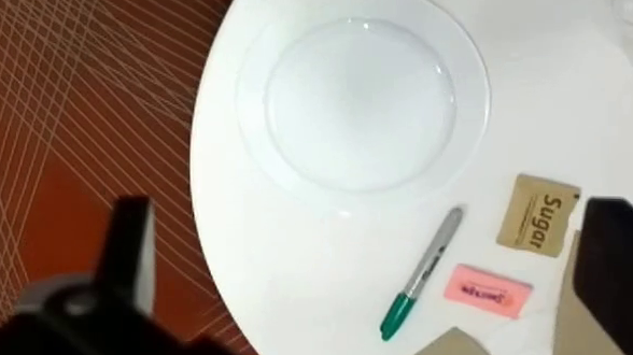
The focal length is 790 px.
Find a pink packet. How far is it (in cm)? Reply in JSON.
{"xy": [489, 292], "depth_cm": 64.2}
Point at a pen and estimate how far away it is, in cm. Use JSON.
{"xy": [423, 270], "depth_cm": 64.3}
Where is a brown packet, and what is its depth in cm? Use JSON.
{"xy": [537, 215], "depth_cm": 60.8}
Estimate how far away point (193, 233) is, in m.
0.967
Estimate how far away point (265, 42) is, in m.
0.581
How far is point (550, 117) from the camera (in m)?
0.578
